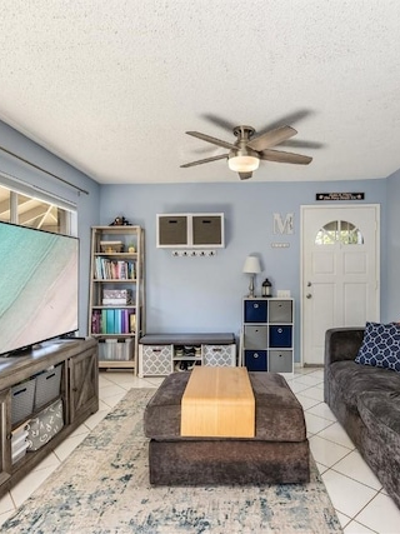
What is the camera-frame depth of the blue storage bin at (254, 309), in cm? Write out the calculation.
Opposite edges: (243, 311), (267, 311)
Physical span across the line of sight ≈ 29.5 cm
Span in pixels = 267 - 243 = 24 px
Focal length ≈ 320 px
Depth = focal length × physical span / span in pixels = 320 × 29.5 / 24 = 393.3 cm
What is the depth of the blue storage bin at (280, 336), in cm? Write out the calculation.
Opposite edges: (268, 336), (292, 336)
Physical span across the line of sight ≈ 29.2 cm
Span in pixels = 292 - 268 = 24 px
Depth = focal length × physical span / span in pixels = 320 × 29.2 / 24 = 389.3 cm
